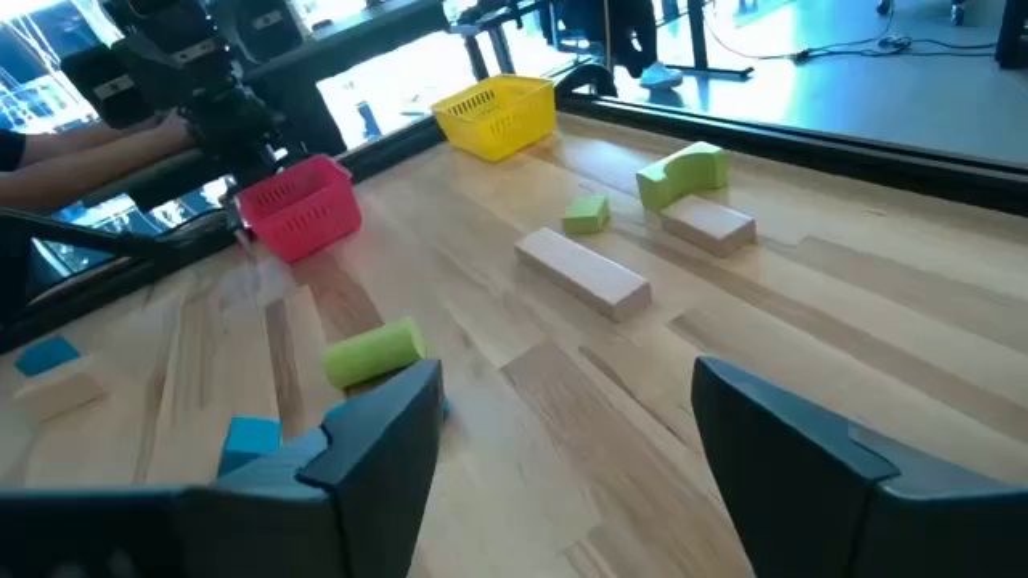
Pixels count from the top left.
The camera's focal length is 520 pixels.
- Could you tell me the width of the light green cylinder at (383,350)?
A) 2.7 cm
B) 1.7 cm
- A
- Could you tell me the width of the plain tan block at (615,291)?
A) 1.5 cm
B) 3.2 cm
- B
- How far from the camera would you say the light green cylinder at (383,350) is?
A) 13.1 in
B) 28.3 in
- A
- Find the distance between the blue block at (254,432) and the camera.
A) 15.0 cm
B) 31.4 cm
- B
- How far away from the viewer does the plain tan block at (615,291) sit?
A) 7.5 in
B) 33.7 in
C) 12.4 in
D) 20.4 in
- C
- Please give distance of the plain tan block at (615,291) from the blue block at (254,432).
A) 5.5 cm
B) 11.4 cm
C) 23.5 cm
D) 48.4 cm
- C
